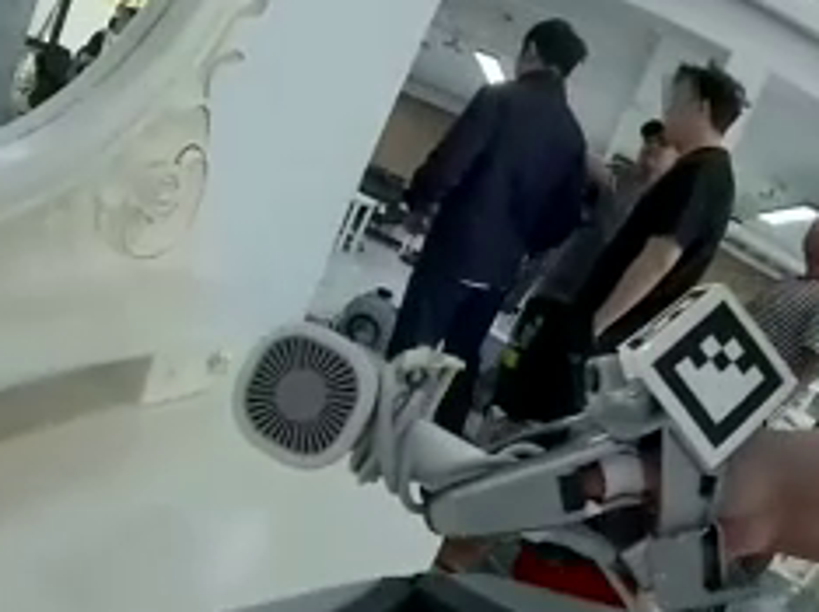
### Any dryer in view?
yes

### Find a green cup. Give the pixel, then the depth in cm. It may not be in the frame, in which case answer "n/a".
n/a

